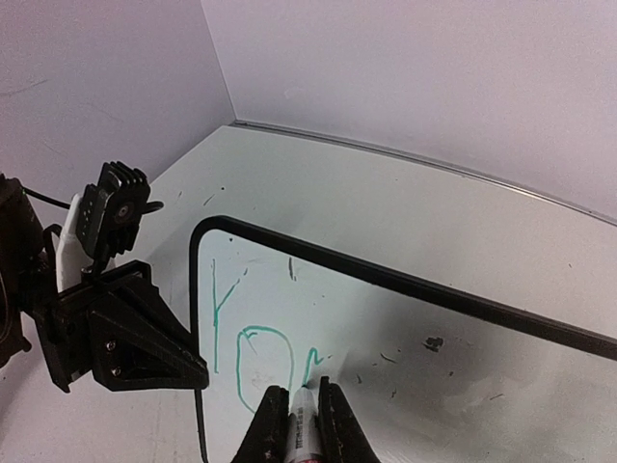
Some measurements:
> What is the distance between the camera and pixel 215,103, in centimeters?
It's about 64.6 cm away.
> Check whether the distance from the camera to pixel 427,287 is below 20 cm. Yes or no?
Yes
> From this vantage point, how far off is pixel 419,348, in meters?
0.105 m or so.
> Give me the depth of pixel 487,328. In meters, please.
Around 0.092 m.
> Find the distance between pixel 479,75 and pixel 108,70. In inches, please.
Estimated: 21.6 in.
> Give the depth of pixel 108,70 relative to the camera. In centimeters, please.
Pixel 108,70 sits about 43.1 cm away.
